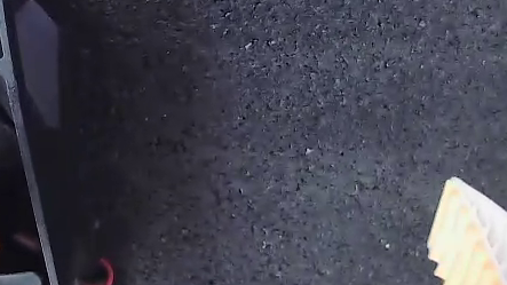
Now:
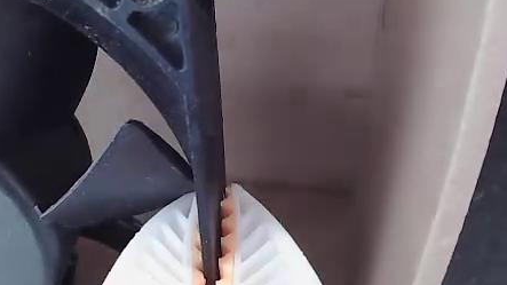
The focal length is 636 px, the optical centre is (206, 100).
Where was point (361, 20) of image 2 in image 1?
out of view
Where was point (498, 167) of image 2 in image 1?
out of view
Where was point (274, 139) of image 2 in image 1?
out of view
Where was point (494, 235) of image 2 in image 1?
out of view
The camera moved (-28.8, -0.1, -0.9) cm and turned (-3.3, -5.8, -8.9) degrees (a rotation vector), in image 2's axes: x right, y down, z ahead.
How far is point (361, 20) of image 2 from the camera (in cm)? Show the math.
In image 1: out of view, so can't triangulate
Estimated depth ≈ 17.2 cm
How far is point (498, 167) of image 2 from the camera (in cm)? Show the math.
In image 1: out of view, so can't triangulate
Estimated depth ≈ 18.5 cm
